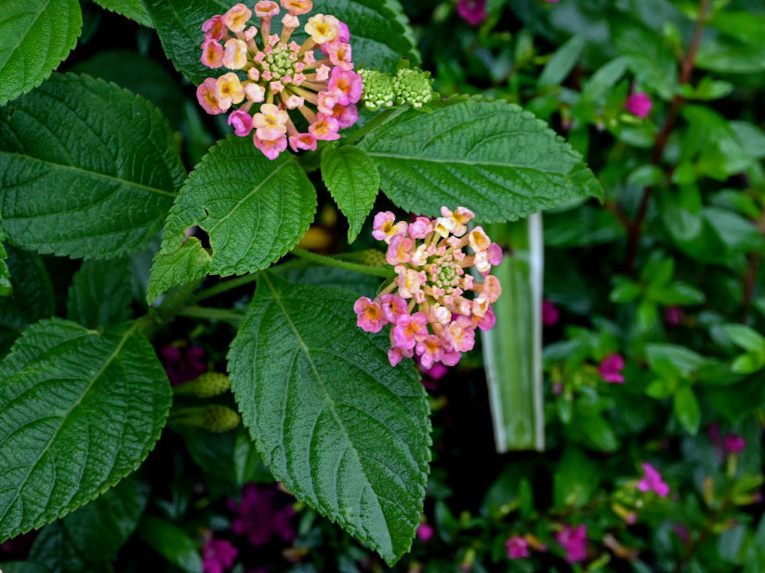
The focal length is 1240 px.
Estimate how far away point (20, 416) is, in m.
0.28
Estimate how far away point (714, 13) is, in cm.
41.5
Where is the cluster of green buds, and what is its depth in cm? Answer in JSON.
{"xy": [397, 88], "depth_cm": 26.3}
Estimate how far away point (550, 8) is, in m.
0.44
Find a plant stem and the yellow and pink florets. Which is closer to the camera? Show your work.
Plant stem: at (666, 130), depth ~ 42.2 cm
Yellow and pink florets: at (280, 75), depth ~ 26.2 cm
Compare the depths: 26.2 < 42.2
Closer: yellow and pink florets
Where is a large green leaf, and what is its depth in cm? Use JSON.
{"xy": [334, 410], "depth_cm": 27.6}
